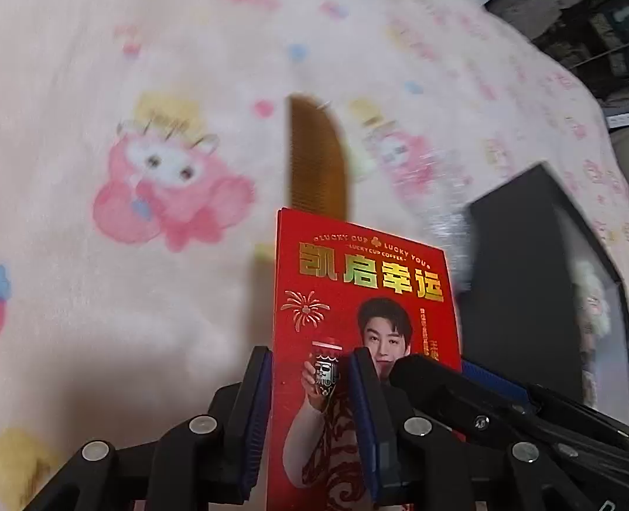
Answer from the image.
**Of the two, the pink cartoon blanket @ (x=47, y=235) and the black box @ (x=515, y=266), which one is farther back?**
The black box is deeper.

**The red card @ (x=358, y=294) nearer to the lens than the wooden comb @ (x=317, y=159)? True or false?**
True.

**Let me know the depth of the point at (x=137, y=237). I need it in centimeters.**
Close to 15.2 cm.

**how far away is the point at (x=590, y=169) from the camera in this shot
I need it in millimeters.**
Looks like 715 mm.

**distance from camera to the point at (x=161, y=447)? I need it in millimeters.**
Depth: 65 mm.

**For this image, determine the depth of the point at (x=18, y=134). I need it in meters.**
0.123 m from the camera.

